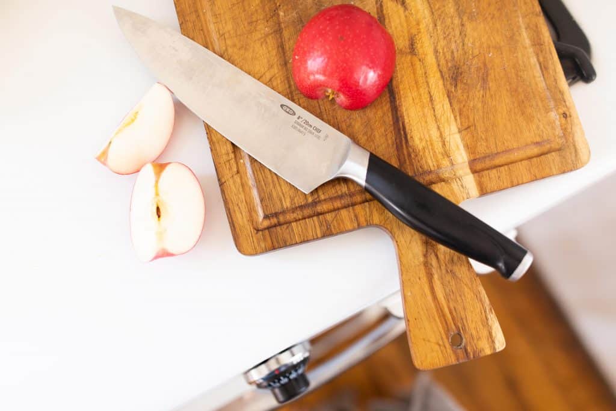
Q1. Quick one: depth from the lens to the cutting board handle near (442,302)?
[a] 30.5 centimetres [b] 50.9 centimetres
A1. b

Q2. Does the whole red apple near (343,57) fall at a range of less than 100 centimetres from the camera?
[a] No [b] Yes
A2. b

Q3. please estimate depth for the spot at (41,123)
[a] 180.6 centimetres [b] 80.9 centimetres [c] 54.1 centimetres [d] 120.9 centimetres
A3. c

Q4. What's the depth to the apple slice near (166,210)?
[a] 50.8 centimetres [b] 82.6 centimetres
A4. a

